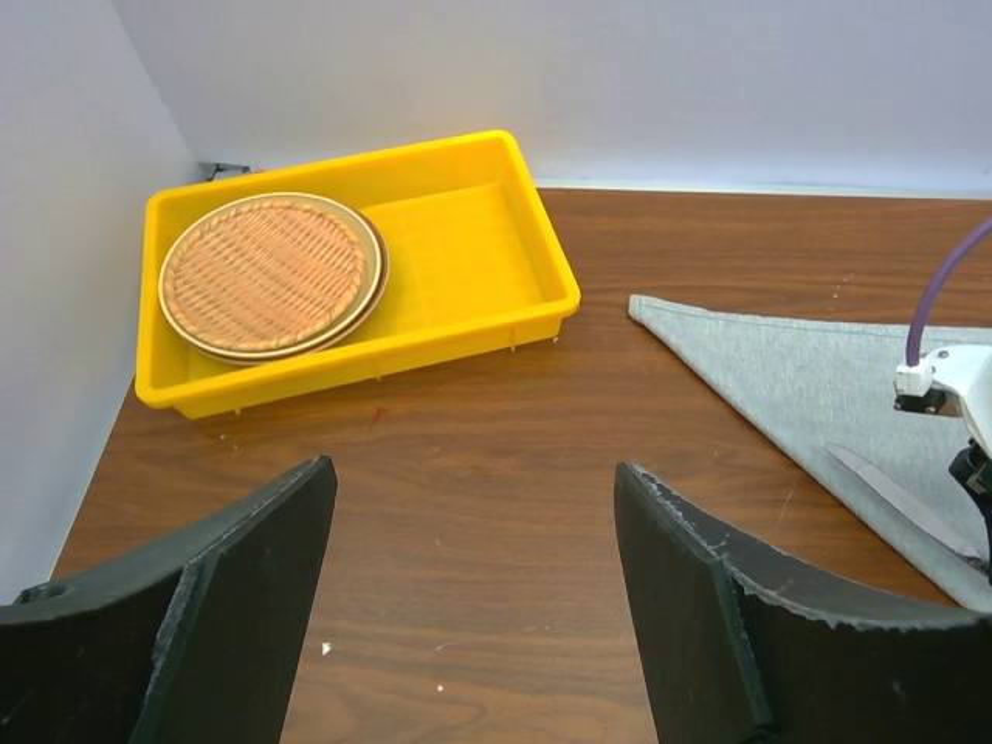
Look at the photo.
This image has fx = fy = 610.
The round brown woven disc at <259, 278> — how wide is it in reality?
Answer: 18 centimeters
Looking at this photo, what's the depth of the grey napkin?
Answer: 55 centimeters
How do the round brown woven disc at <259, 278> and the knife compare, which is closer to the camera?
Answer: The knife
